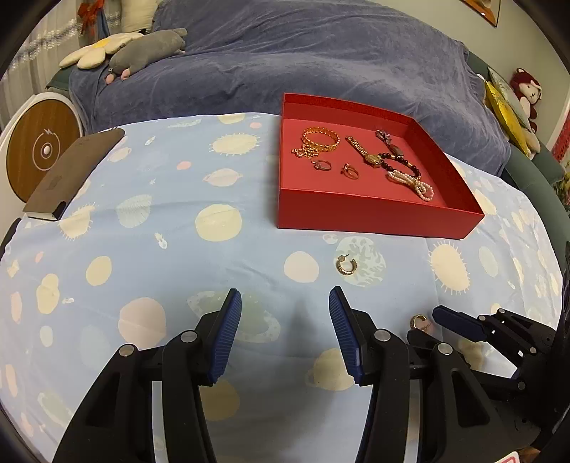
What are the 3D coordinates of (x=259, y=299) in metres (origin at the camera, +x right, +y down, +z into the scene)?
(-0.020, 0.046, 0.166)

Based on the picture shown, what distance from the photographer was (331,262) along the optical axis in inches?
7.50

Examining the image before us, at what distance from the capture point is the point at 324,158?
0.279 metres

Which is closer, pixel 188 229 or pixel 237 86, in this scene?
pixel 188 229

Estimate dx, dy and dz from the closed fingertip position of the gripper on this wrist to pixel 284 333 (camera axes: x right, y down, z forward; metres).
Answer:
(-0.001, 0.034, 0.023)

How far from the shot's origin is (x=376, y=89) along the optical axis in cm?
61.8

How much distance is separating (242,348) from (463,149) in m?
1.113

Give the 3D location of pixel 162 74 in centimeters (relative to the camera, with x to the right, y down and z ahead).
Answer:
(-47.9, -63.8, 57.1)

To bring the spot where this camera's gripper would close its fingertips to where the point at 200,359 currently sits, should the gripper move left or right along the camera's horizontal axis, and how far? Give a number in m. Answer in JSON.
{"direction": "left", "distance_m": 0.031}

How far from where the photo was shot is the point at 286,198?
174 mm

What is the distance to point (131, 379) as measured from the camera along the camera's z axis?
0.158 ft

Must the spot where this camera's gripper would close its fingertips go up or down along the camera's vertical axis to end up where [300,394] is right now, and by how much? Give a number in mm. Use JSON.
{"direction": "down", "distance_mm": 74}

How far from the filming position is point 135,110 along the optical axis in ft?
2.061

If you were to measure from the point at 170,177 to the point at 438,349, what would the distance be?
0.942 feet

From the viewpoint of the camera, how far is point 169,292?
160 millimetres

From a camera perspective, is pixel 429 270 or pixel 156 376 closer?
pixel 156 376

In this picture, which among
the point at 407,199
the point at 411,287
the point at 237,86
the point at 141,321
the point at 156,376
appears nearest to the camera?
the point at 156,376

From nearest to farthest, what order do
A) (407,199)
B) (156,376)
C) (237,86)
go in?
(156,376)
(407,199)
(237,86)

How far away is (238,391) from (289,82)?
31.90 inches

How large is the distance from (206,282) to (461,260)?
0.922 ft

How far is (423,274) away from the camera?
0.192 metres

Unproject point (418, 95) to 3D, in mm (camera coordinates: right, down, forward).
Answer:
(552, -602, 654)

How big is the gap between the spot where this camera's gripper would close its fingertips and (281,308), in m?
0.038

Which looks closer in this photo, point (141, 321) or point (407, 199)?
point (141, 321)

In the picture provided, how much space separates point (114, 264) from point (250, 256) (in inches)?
5.42

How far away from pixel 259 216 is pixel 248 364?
13.4 cm

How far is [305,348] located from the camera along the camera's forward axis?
0.148 meters
